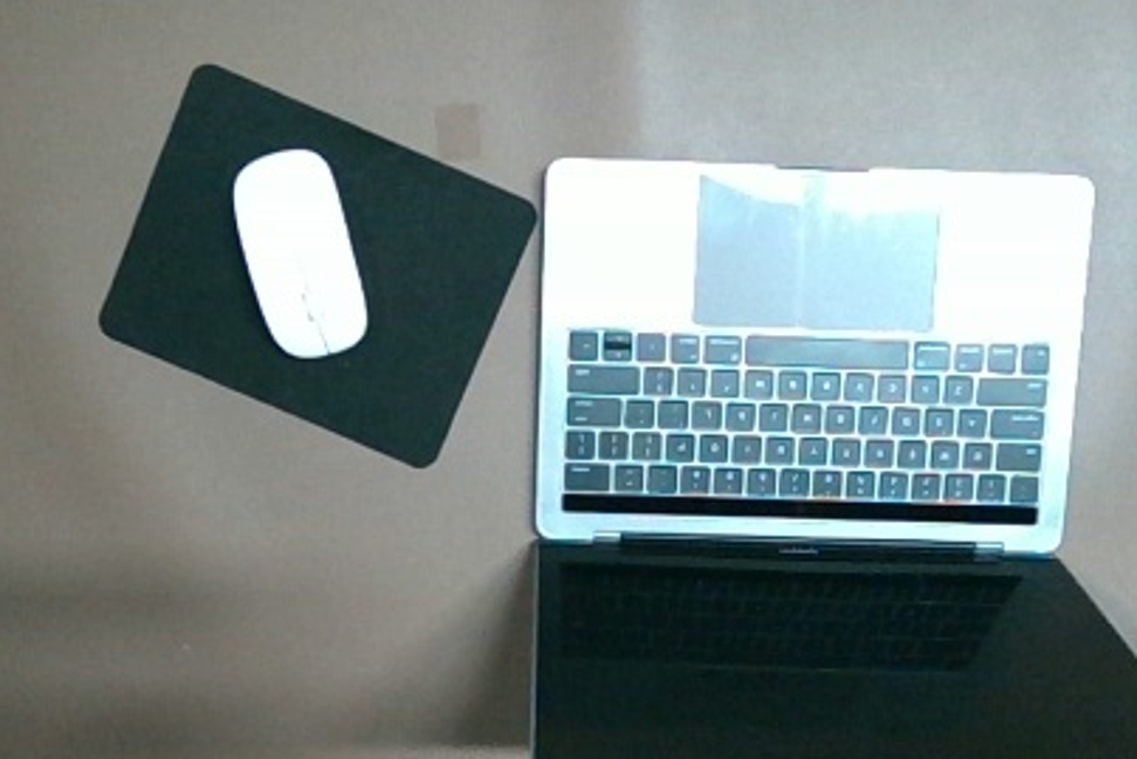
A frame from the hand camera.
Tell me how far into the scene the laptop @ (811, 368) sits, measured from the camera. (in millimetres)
About 613 millimetres
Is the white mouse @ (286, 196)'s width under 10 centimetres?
Yes
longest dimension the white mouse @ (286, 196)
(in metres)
About 0.112 metres
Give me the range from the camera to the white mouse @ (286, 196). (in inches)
About 23.3 inches
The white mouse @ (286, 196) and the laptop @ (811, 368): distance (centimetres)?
About 30.5 centimetres
